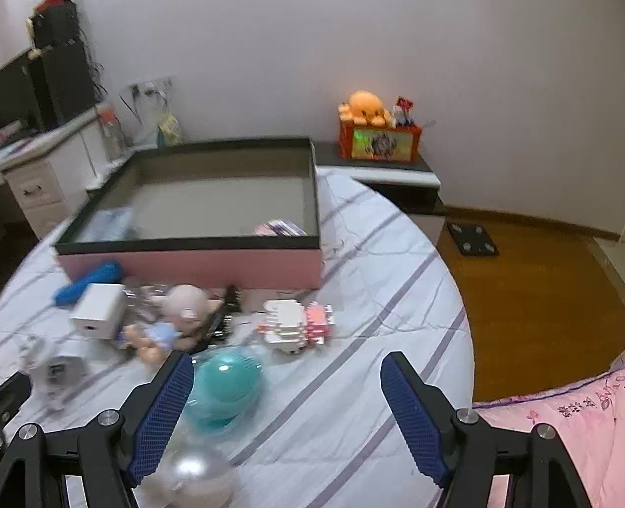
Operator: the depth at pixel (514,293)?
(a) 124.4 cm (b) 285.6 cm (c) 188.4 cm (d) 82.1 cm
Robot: a
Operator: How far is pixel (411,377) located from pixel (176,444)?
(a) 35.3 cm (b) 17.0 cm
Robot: b
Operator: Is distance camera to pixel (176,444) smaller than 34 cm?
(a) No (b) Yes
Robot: b
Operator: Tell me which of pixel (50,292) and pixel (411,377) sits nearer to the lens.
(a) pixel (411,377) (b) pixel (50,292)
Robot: a
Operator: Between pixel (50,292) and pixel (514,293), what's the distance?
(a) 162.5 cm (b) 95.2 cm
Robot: a
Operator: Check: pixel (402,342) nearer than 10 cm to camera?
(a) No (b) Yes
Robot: a
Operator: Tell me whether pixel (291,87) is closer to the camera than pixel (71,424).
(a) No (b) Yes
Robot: a
